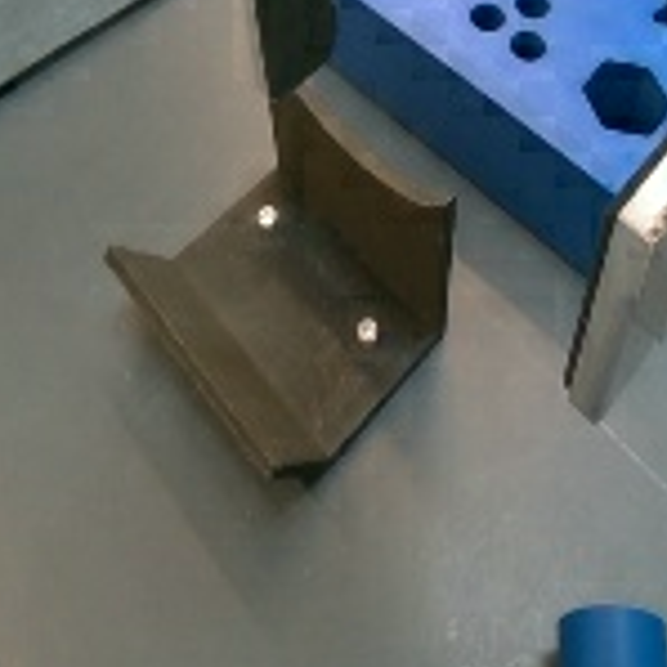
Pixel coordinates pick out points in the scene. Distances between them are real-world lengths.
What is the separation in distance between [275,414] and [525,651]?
129mm

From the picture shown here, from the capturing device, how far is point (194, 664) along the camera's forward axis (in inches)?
11.18

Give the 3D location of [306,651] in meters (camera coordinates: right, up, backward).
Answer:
(-0.010, -0.096, -0.282)

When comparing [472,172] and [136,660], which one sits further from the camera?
[472,172]

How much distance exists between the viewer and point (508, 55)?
35.3 centimetres

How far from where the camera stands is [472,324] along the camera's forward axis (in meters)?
0.344

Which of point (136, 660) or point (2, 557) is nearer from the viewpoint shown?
point (136, 660)

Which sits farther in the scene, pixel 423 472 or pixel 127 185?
pixel 127 185

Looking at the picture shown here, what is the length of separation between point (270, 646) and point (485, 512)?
100 mm

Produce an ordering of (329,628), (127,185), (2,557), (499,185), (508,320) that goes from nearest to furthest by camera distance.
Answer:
(329,628) < (2,557) < (508,320) < (499,185) < (127,185)

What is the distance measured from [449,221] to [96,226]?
20.1 cm

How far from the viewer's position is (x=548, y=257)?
1.176ft

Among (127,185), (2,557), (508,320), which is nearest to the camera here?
(2,557)

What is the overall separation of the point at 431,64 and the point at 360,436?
0.497ft

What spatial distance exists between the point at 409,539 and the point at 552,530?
62mm

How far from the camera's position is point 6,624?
0.975ft

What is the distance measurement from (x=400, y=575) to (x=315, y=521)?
0.041 m

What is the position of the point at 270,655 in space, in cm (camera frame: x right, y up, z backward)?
(-2.5, -9.7, -28.3)

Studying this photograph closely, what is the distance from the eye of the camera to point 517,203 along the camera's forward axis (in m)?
0.363

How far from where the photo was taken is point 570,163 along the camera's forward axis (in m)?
0.320

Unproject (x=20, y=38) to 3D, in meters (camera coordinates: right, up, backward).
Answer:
(-0.186, 0.133, -0.434)

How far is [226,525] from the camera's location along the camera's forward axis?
1.011 ft

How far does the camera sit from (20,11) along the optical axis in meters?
0.434
